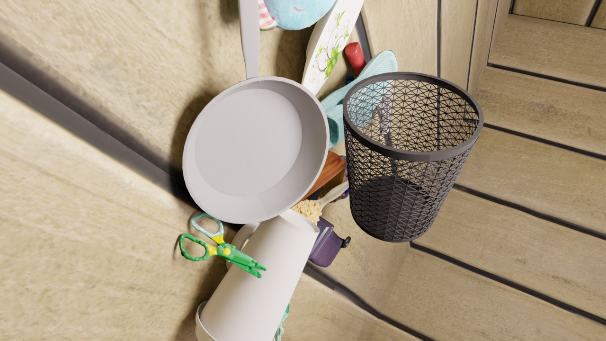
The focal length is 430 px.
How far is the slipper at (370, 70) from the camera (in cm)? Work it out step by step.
Edges: (396, 59), (328, 147)
True span parallel to the image plane ≈ 21.2 cm
Span in the image = √((396 − 328)² + (147 − 59)²) = 111 px
Distance = focal length × true span / span in the image = 430 × 21.2 / 111 = 82.1 cm
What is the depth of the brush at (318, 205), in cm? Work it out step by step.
Edges: (347, 180), (311, 221)
True span parallel to the image plane ≈ 10.8 cm
Span in the image = √((347 − 311)² + (221 − 180)²) = 55 px
Distance = focal length × true span / span in the image = 430 × 10.8 / 55 = 84.4 cm
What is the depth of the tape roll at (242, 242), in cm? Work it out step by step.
Edges: (257, 222), (227, 268)
True span parallel to the image plane ≈ 9.2 cm
Span in the image = √((257 − 227)² + (268 − 222)²) = 55 px
Distance = focal length × true span / span in the image = 430 × 9.2 / 55 = 71.9 cm
